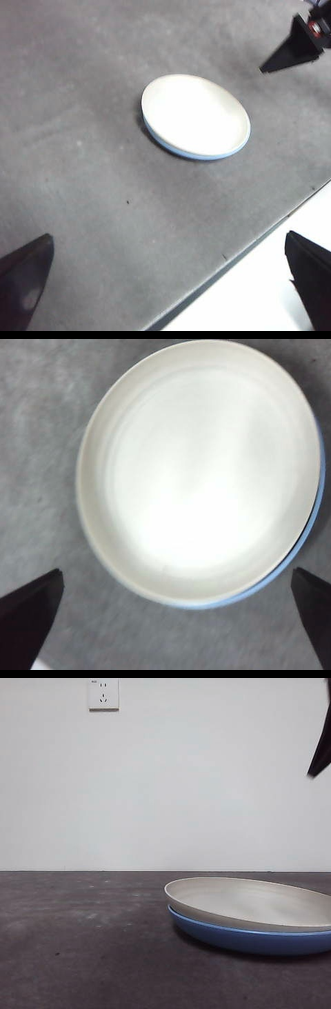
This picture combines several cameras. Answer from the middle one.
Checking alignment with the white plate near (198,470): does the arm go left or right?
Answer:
For the white plate near (198,470), it's right.
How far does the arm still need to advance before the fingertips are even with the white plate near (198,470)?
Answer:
Close to 15.5 cm.
